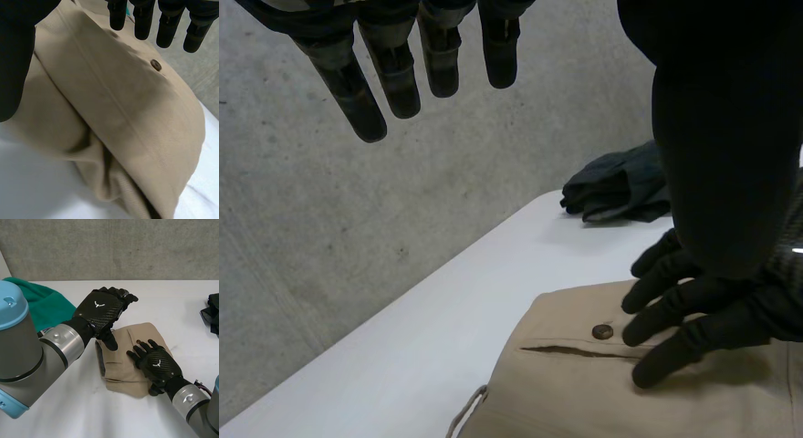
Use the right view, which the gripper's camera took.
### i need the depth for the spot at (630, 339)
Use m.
approximately 0.262 meters

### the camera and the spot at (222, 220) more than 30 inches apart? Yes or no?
no

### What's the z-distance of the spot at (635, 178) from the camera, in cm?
approximately 52.1 centimeters

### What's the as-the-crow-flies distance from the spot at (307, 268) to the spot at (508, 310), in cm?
approximately 37.4 centimeters

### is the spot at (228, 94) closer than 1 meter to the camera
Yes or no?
yes

